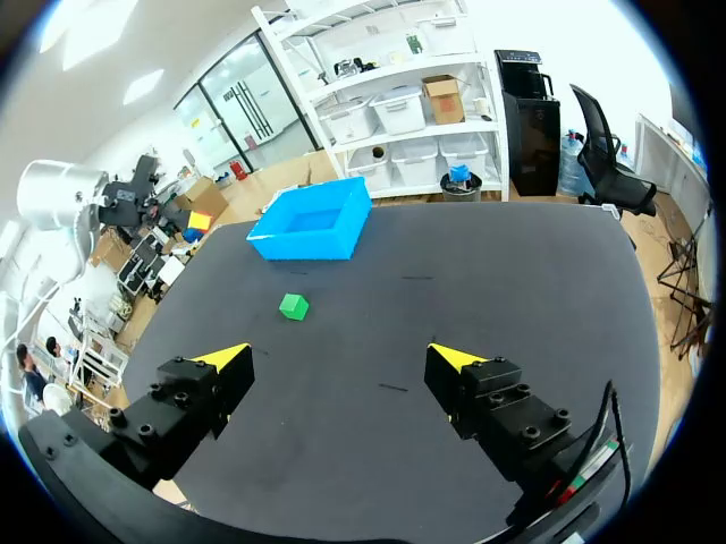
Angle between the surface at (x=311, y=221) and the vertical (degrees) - 87 deg
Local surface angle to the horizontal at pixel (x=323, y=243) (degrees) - 87 deg
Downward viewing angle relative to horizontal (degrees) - 46 deg
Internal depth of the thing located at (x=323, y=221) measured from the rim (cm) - 7.0 cm
